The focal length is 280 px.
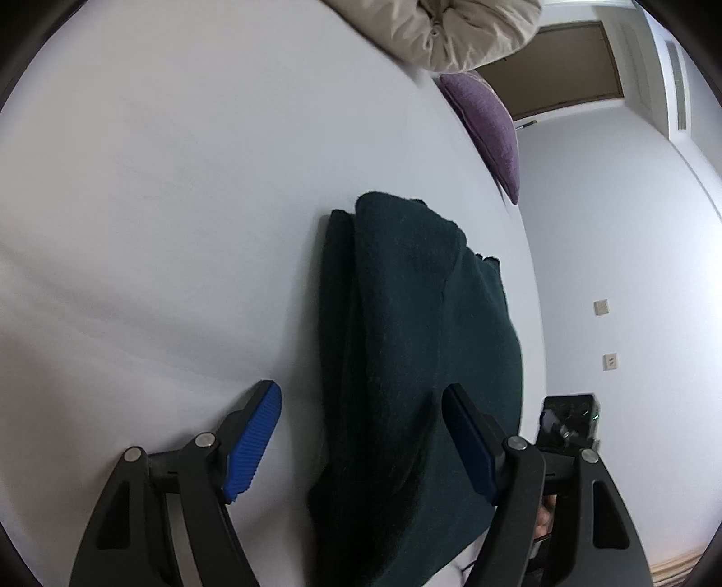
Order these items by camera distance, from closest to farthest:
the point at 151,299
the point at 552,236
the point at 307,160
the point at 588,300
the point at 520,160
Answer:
the point at 151,299 < the point at 307,160 < the point at 588,300 < the point at 552,236 < the point at 520,160

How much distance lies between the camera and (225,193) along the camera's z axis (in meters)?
0.092

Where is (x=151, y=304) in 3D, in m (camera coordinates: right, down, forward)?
(-0.066, -0.002, 0.068)

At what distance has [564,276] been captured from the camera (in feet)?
4.681

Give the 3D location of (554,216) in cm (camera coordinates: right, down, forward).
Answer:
(142.6, -69.0, 157.7)

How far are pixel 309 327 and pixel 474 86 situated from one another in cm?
77.0

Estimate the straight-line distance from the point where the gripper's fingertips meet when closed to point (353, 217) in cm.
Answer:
8.4

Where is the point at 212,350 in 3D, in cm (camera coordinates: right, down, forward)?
(-5.0, 1.3, 8.2)

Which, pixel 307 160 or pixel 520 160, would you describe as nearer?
pixel 307 160

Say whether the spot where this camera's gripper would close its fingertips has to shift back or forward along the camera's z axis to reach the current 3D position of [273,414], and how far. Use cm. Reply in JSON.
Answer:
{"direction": "back", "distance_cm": 4.0}

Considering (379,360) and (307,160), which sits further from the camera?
(307,160)

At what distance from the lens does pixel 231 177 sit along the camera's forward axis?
94 mm

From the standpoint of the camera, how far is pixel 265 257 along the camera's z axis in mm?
104

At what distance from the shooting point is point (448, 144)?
1.195ft

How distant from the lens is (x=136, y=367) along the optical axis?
6.1 cm

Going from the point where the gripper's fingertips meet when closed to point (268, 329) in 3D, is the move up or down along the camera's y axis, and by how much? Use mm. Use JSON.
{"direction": "up", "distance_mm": 27}

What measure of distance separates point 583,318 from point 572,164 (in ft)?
4.423

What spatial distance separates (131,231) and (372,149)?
174mm

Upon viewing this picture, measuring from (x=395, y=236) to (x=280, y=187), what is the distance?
0.059 metres

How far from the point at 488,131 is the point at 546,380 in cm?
140.3

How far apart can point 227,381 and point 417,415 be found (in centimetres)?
7.5

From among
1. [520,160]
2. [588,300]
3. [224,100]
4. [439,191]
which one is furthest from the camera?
[520,160]

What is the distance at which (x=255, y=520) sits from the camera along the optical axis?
3.03 inches

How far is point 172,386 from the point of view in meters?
0.069

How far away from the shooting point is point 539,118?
1848 millimetres

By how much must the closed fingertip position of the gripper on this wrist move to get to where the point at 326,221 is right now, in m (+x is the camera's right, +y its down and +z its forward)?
(-0.018, -0.080, 0.003)

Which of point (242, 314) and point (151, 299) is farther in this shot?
point (242, 314)
